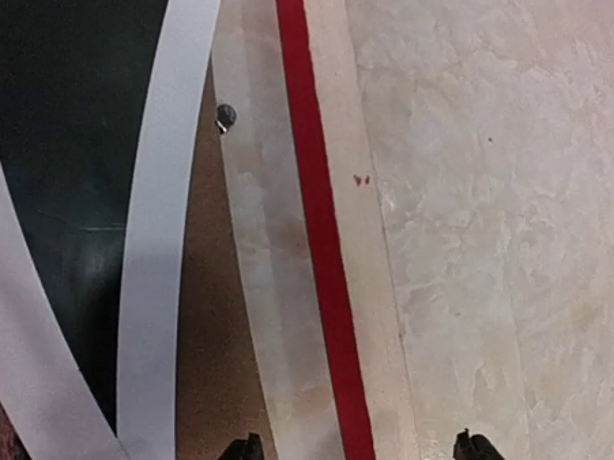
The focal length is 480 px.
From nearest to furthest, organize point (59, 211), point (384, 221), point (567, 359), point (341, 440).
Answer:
point (59, 211)
point (341, 440)
point (384, 221)
point (567, 359)

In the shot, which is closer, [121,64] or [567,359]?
[121,64]

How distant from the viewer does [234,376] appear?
132 mm

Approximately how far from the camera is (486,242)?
18.0cm

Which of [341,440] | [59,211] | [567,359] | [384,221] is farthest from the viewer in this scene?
[567,359]

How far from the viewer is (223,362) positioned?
13.2 centimetres

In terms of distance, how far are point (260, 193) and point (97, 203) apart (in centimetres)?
4.8

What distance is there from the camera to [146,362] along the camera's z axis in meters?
0.123

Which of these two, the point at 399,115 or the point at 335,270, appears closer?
the point at 335,270

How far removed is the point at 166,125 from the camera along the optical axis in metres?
0.133

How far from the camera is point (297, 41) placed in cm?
15.1

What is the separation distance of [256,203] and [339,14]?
0.075 metres

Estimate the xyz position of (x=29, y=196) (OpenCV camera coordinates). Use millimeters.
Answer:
(-75, -9, 116)

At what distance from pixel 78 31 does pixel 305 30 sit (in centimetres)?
7.3

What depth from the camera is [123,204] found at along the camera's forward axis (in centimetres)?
12.6

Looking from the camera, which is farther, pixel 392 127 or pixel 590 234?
pixel 590 234

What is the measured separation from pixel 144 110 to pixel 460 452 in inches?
4.72

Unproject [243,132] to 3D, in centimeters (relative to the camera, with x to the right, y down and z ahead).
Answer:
(-2.0, -3.0, 14.5)

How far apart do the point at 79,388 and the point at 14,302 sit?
0.093 ft

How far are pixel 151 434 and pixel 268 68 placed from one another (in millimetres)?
117

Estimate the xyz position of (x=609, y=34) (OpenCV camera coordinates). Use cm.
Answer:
(19.5, -12.9, 25.3)

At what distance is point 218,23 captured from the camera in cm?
14.6

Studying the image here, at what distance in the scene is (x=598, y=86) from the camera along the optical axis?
23.4 cm
